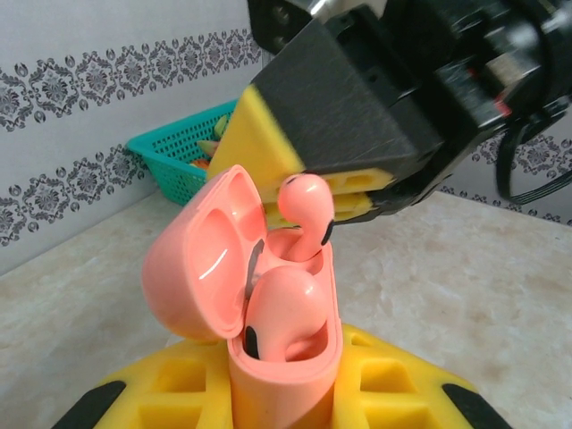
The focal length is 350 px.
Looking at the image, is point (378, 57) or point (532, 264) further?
point (532, 264)

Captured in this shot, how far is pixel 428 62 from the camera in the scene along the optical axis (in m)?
0.112

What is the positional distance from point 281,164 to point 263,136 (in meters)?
0.011

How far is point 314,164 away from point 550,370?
386 mm

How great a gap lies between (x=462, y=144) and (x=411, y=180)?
3.7 cm

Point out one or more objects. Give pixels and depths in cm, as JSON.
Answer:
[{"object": "pink earbud", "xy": [306, 209], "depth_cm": 9.0}, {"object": "open pink case", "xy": [284, 391], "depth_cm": 5.7}]

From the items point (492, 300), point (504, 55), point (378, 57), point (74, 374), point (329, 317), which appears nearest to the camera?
point (329, 317)

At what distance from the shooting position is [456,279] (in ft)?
1.459

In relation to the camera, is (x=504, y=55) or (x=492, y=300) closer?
(x=504, y=55)

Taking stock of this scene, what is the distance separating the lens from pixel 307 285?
0.062m

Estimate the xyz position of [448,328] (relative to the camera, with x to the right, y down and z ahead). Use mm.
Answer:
(184, 121, 382)

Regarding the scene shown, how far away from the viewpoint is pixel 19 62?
1.317ft

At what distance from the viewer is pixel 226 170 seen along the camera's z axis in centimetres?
9.2

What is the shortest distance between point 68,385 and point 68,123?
1.077 ft

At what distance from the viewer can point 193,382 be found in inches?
2.77

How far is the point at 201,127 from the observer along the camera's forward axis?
0.656 m

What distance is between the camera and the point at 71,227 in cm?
51.5

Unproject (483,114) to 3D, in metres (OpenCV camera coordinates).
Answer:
(0.059, -0.030, 0.101)
